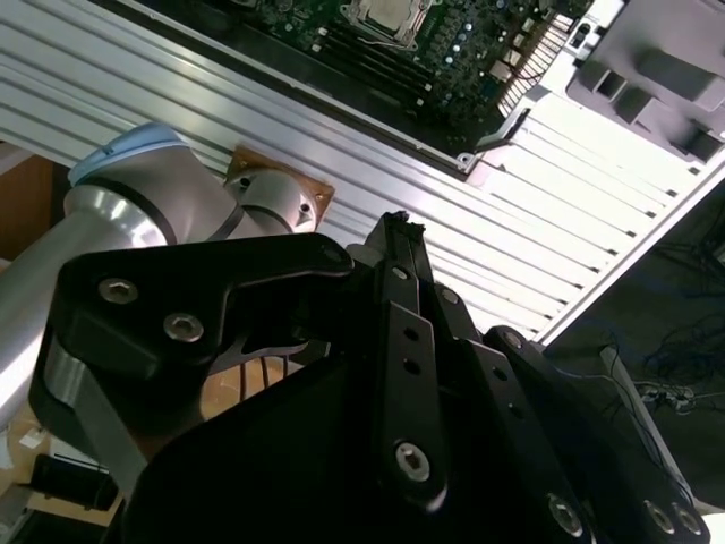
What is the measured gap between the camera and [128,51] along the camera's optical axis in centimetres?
58.8

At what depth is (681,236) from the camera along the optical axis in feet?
5.332

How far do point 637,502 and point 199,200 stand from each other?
0.466m

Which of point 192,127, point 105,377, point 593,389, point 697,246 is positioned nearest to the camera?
point 105,377

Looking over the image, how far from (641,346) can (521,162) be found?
5.714 feet

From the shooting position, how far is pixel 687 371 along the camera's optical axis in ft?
6.733

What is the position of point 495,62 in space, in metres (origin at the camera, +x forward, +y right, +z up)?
(0.523, 0.158, 0.241)

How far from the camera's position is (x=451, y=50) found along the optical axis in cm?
53.9

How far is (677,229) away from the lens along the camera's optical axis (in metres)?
1.611

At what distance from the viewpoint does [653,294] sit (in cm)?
179.1

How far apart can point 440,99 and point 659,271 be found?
5.179ft

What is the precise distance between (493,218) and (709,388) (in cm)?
211.0

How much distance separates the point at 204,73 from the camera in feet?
1.966

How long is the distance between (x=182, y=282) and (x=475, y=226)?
26.27 inches

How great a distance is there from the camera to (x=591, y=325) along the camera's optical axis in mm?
1920

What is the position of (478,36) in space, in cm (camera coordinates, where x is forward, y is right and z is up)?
(52.9, 14.0, 27.5)

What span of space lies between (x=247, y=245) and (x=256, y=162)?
0.587 metres

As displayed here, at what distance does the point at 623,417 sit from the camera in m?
2.252

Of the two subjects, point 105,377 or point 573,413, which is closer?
point 105,377

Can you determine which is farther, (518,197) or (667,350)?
(667,350)

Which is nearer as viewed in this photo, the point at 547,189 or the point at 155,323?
the point at 155,323

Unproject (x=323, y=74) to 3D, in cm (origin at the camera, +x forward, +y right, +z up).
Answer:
(54.1, -4.6, 23.5)

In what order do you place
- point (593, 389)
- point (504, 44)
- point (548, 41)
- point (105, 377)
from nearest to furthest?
point (105, 377)
point (548, 41)
point (504, 44)
point (593, 389)
